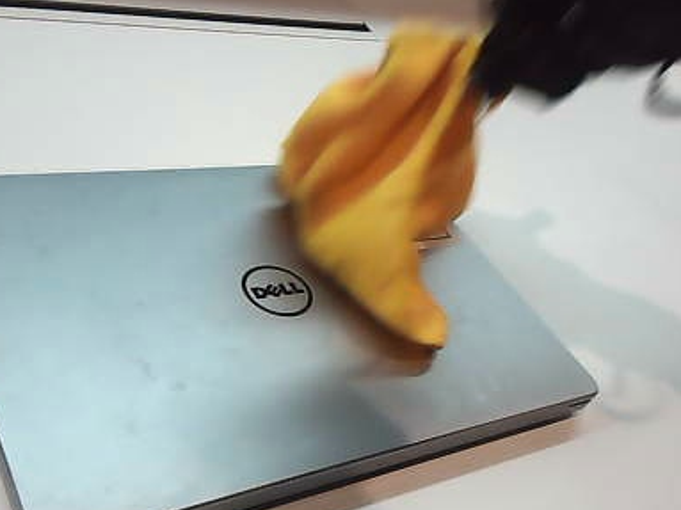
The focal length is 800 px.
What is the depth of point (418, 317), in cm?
43.5
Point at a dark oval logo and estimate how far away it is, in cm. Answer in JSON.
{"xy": [276, 290], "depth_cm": 44.3}
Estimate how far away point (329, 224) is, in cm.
45.9
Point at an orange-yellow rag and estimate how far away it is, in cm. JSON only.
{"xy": [379, 157], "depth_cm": 46.5}
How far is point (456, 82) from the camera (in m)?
0.446
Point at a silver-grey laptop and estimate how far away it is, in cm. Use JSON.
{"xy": [176, 379], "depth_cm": 37.7}
